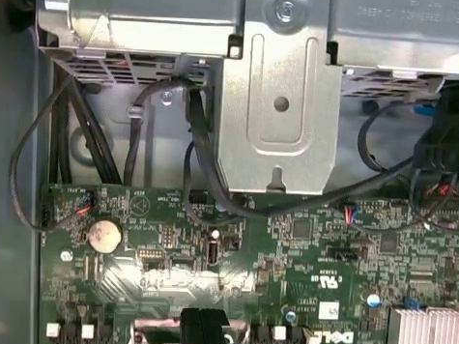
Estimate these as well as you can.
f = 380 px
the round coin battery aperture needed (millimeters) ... 21
